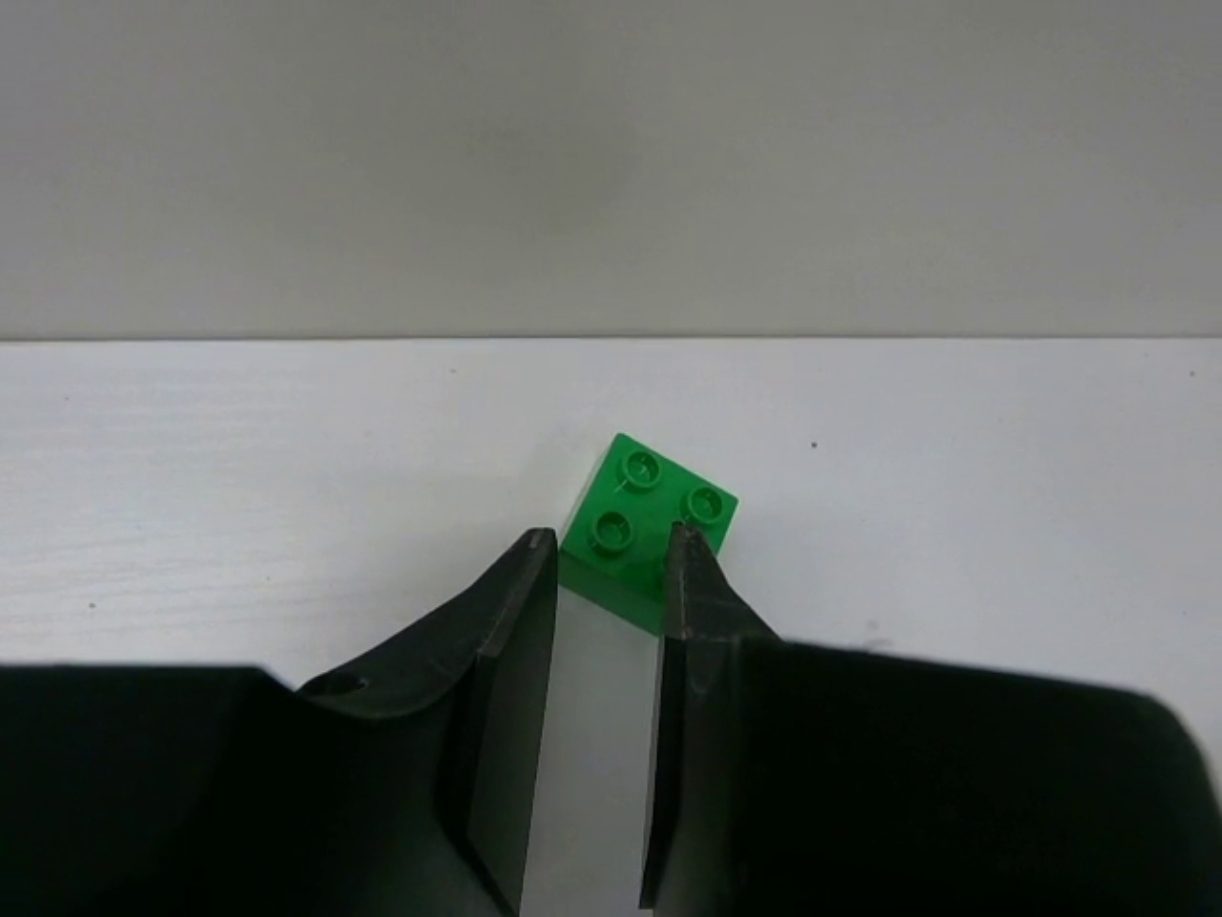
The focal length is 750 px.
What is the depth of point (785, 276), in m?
0.19
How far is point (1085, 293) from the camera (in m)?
0.23
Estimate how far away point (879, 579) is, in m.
0.19
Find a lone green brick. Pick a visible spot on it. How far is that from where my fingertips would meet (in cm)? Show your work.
Where the fingertips would meet: at (580, 549), depth ≈ 14.9 cm
Lone green brick: at (650, 528), depth ≈ 15.6 cm
Forward = object depth − fingertip depth = 15.6 − 14.9 = 0.7 cm
Right of the fingertips ≈ 1.4 cm
Down from the fingertips ≈ -0.4 cm
Straight-line distance = √(forward² + right² + down²) = √(0.7² + 1.4² + (-0.4)²) = 1.6 cm
